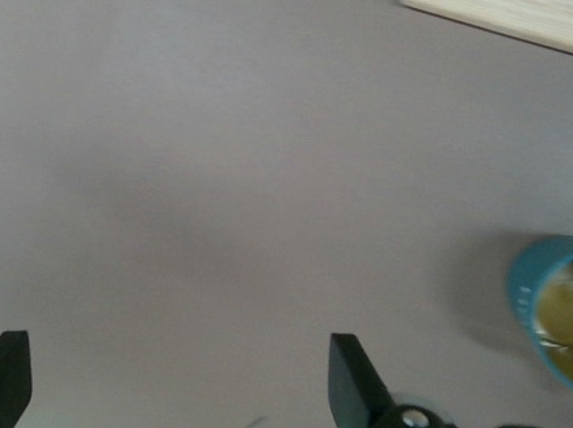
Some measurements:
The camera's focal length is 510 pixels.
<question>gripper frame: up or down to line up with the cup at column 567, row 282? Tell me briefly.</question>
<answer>Move down.</answer>
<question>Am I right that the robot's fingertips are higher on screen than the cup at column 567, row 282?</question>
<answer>No.</answer>
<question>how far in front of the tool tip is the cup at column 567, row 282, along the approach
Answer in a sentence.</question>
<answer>Along the gripper's pointing direction, the cup at column 567, row 282 lies ahead of the fingertips by 18.0 cm.</answer>
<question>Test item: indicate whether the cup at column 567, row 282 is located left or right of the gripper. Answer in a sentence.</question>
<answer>The cup at column 567, row 282 is positioned to the gripper's right.</answer>
